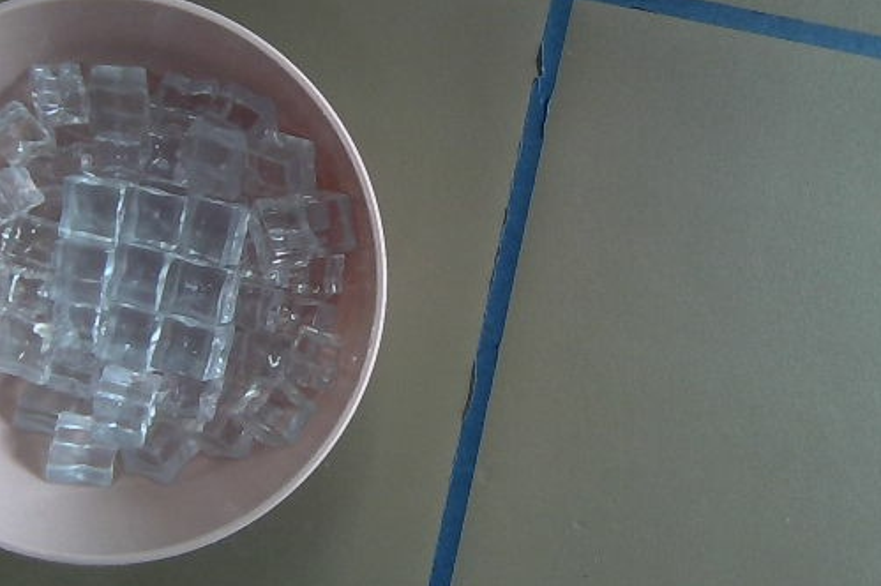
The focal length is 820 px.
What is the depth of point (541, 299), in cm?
37.7
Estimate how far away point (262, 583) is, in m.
0.380
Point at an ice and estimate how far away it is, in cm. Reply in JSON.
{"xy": [16, 135], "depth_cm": 32.9}
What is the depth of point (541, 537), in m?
0.379
